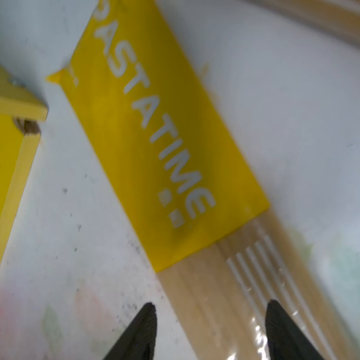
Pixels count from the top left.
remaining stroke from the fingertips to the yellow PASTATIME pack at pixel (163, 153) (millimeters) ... 76
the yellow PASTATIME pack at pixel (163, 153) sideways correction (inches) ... left by 1.1
